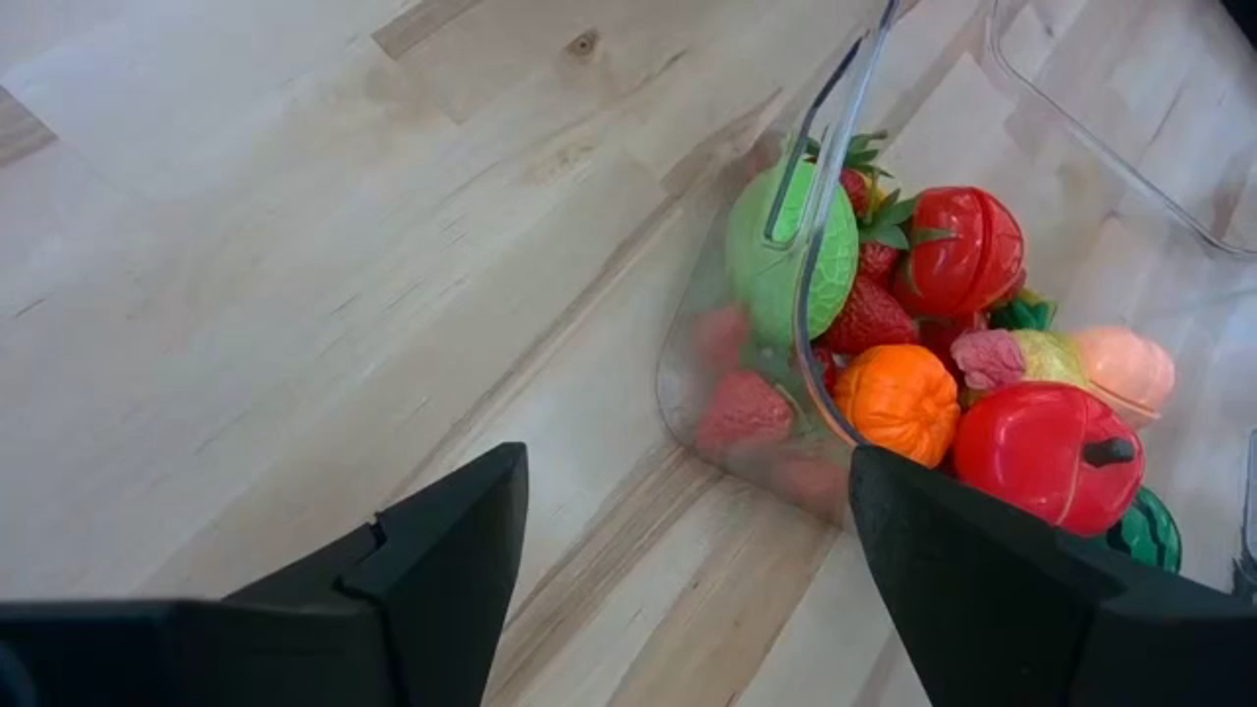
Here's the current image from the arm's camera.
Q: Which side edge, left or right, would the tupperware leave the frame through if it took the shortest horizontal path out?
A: right
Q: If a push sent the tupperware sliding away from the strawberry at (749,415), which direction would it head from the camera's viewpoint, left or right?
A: right
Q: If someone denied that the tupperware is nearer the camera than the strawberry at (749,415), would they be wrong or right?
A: right
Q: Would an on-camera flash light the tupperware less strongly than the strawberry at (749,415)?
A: yes
